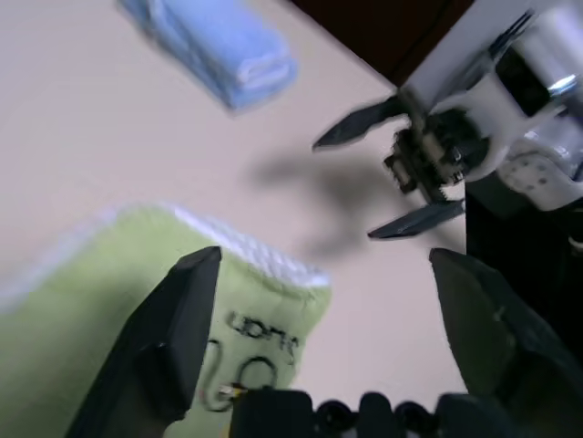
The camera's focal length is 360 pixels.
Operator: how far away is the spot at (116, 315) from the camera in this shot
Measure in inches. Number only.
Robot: 8.2
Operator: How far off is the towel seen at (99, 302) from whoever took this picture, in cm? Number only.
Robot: 20.8
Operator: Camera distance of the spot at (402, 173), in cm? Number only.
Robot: 30.5
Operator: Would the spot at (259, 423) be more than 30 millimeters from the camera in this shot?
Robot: yes
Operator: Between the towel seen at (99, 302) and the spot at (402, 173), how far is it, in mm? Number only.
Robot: 242
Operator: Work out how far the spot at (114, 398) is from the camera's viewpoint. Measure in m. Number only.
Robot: 0.064
